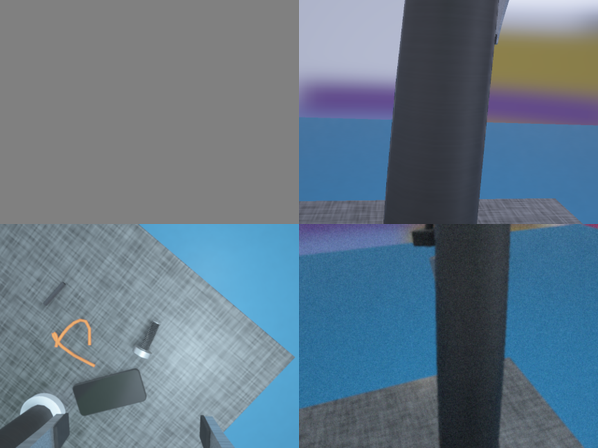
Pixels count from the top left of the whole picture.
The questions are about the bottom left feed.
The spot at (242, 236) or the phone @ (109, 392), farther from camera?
the spot at (242, 236)
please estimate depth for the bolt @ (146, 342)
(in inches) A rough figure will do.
about 15 inches
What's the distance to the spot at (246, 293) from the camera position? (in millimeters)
about 1091 millimeters
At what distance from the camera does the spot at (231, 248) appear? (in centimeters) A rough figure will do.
about 107 centimeters
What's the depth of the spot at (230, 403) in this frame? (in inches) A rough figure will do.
about 16 inches
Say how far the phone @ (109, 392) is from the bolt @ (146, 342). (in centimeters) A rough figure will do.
about 13 centimeters
